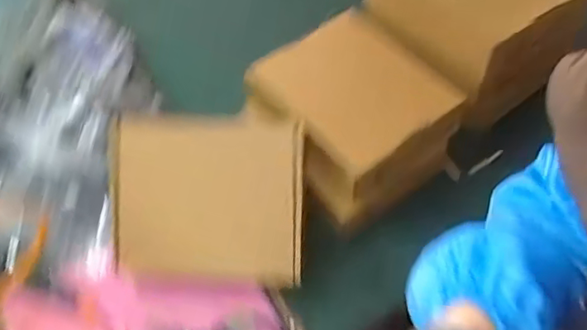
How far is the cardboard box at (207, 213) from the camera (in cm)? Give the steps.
Endpoints: (110, 193), (304, 193)
Actual size ≈ 22.0 cm
Apparent size = 304 − 110 = 194 px
Focal length ≈ 580 px
Depth = focal length × actual size / apparent size = 580 × 22.0 / 194 = 65.8 cm
